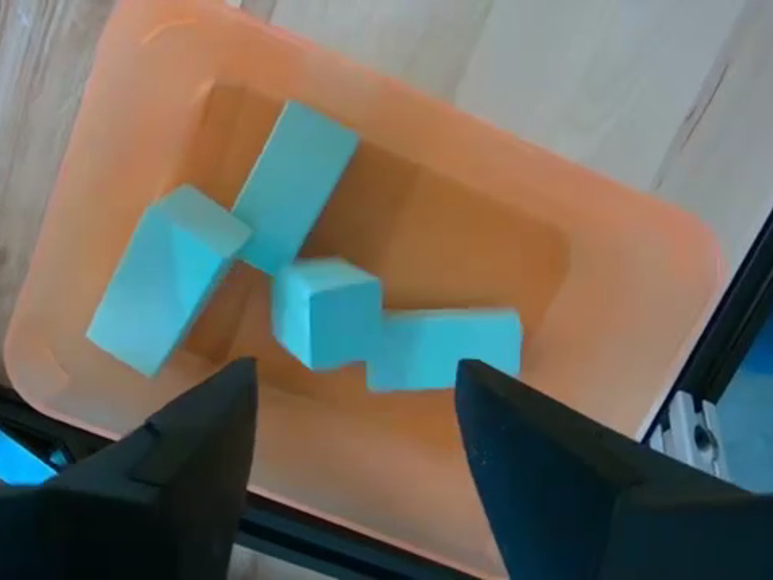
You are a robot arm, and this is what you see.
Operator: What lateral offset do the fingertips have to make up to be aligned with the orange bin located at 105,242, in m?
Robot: left 0.098 meters
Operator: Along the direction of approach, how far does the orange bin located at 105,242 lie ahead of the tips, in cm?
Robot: approx. 11.2 centimeters
